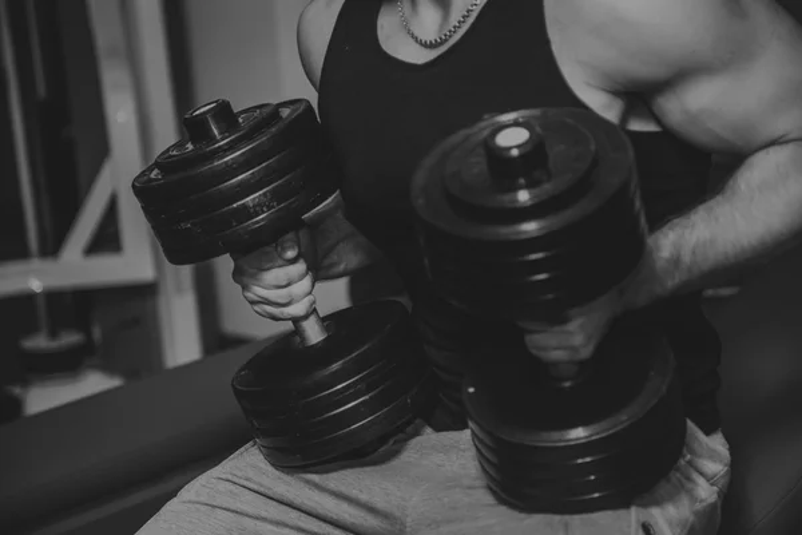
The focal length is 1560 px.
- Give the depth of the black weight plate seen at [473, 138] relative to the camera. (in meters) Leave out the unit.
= 1.534
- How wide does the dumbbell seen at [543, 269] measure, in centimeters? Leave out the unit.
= 17.9
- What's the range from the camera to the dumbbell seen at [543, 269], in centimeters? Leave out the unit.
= 141.5
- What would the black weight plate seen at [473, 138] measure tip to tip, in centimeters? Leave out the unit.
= 21.1
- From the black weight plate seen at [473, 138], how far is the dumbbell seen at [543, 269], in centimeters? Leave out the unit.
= 18.5
